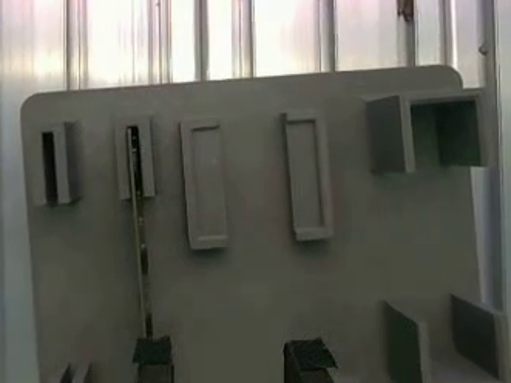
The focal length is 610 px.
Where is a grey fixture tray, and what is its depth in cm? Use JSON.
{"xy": [287, 235], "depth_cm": 28.1}
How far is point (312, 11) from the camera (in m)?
0.293
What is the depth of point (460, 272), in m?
0.283
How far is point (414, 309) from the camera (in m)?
0.282
